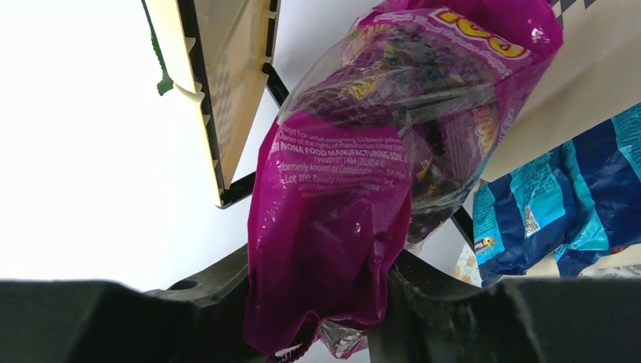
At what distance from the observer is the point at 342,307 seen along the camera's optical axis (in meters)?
0.088

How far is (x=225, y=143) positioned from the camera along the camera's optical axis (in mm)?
368

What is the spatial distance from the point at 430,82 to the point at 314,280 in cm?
6.7

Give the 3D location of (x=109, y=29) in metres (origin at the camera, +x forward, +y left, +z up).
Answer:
(0.456, 0.302, 0.219)

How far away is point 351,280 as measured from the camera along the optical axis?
8.5 cm

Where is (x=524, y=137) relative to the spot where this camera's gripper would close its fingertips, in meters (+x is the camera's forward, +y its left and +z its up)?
(0.037, -0.116, 0.046)

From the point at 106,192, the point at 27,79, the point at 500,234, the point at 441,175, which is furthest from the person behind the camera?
the point at 106,192

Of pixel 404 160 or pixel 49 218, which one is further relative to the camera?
pixel 49 218

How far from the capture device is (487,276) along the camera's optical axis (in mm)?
437

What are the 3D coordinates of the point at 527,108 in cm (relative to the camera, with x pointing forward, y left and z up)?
(18.5, -11.6, 4.4)

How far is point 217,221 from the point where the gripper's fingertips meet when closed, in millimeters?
457

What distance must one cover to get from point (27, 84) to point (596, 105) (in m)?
0.636

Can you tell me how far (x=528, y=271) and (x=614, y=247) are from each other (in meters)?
0.124

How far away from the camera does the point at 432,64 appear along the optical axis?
10.1 cm

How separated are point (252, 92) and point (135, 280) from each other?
1.332 ft

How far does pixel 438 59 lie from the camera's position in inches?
4.04

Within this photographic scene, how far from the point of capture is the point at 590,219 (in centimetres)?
29.1

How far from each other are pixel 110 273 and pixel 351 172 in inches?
25.84

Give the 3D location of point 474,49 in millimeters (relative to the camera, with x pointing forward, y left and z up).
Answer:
(107, -50, 45)

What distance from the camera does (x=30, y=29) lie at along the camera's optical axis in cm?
43.7

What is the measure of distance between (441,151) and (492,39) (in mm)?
42

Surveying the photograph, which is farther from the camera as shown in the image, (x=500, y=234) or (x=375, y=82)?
(x=500, y=234)

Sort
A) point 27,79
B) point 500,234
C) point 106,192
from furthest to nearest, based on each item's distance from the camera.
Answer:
1. point 106,192
2. point 27,79
3. point 500,234

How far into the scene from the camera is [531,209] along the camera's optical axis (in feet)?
1.160

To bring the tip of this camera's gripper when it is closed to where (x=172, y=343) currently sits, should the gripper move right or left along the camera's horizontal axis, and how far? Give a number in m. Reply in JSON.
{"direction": "left", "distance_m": 0.021}

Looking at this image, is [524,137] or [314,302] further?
[524,137]

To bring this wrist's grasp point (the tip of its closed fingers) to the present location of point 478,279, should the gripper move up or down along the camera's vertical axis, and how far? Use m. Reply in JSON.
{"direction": "down", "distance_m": 0.135}
